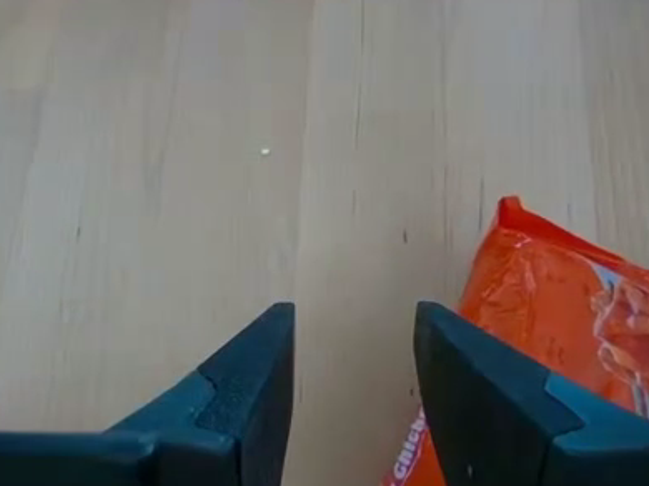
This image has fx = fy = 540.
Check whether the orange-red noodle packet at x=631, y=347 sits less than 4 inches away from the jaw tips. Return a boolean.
True
